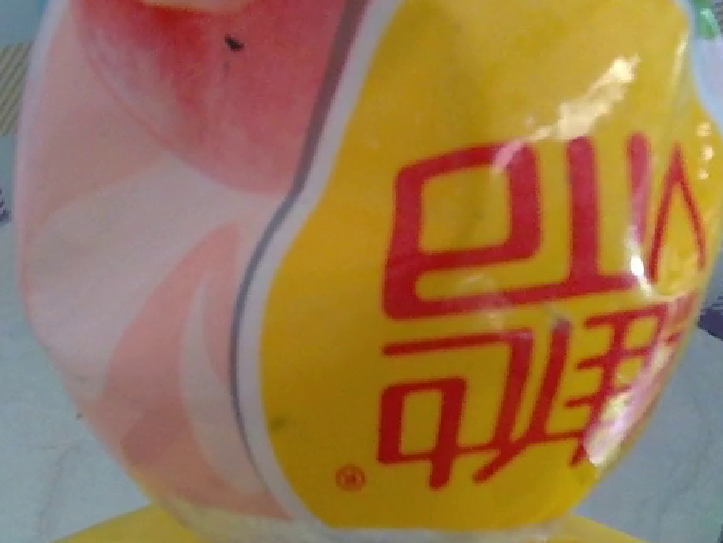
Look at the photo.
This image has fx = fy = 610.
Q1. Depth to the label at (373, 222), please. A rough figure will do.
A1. 50 millimetres

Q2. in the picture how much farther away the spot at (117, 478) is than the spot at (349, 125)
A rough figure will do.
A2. 390 millimetres

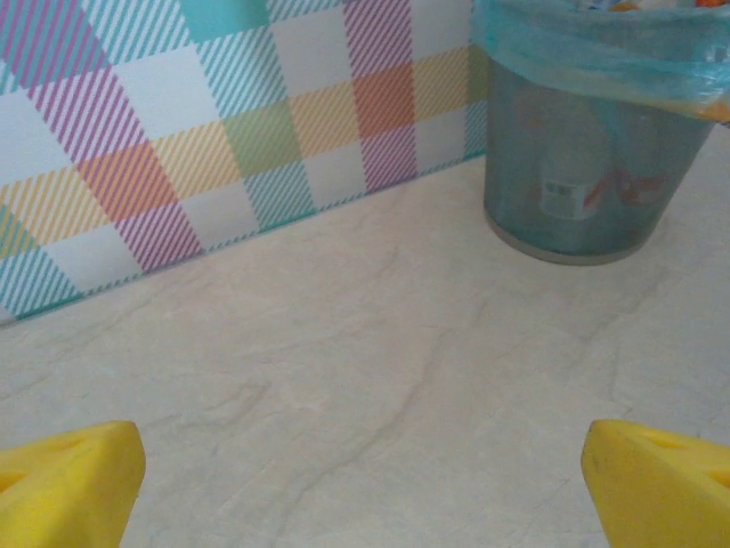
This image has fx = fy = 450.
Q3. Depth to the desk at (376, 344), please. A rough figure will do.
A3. 493 millimetres

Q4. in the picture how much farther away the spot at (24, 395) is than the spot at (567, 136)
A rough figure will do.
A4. 98 millimetres

